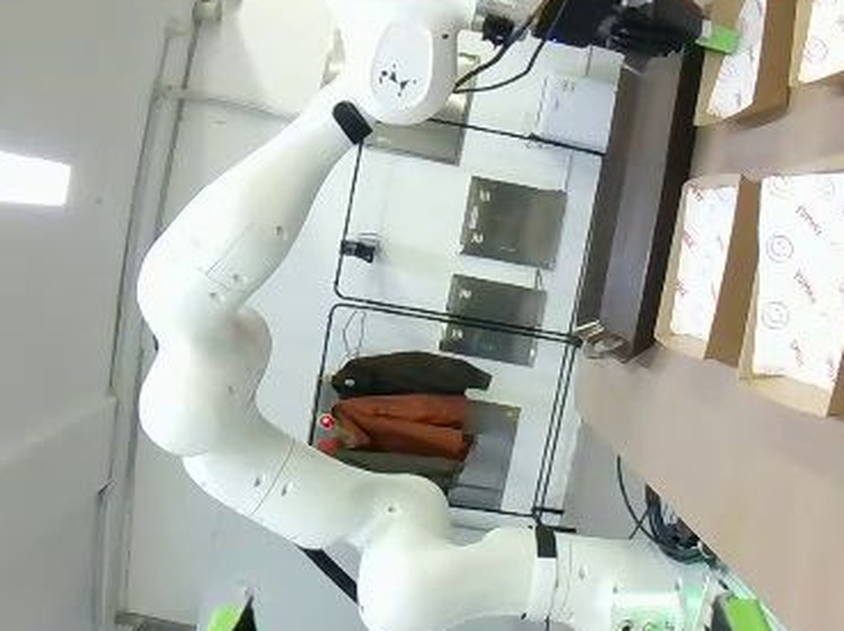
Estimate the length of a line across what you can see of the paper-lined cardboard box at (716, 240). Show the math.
Actual size ≈ 15.0 cm
Opposite edges: (695, 358), (728, 175)
Apparent size = √((728 − 695)² + (358 − 175)²) = 186 px
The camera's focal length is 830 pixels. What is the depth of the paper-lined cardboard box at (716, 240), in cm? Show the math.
Depth = focal length × actual size ÷ apparent size = 830 × 15.0 ÷ 186 = 66.9 cm
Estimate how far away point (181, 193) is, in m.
4.234
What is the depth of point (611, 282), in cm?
102.4
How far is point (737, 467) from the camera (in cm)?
58.4
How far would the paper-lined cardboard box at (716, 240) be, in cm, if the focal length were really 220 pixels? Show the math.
Depth = focal length × actual size ÷ apparent size = 220 × 15.0 ÷ 186 = 17.7 cm
